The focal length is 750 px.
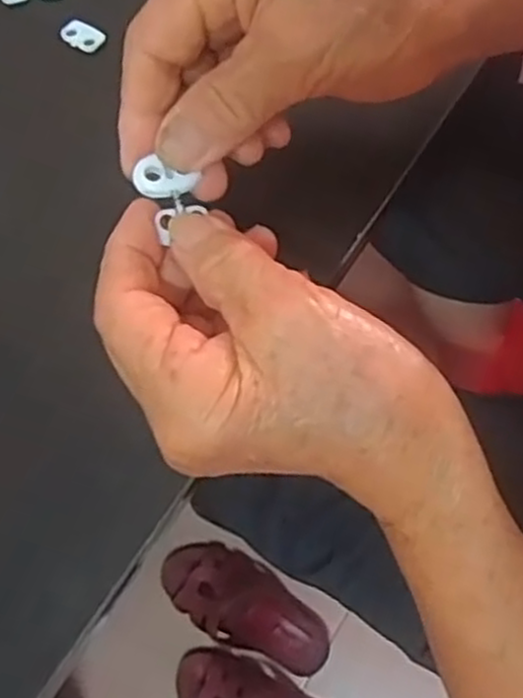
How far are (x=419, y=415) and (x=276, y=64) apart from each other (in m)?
0.111

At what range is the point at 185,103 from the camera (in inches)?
9.28

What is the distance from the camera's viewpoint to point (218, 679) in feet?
3.118

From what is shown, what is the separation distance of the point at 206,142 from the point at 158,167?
1.8 cm

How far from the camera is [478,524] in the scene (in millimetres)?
222

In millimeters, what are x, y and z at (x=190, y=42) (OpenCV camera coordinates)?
(-22, -98, 229)

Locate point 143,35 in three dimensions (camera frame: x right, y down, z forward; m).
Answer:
(-0.037, -0.099, 0.227)

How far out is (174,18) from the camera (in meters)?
0.223

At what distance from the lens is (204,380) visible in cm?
20.3

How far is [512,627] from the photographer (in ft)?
0.751

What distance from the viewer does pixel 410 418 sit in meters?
0.212

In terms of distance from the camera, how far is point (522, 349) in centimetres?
57.9

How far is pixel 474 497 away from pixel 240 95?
141 millimetres

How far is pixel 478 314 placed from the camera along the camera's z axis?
617 mm

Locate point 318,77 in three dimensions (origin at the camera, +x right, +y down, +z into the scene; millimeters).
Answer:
(17, -83, 217)
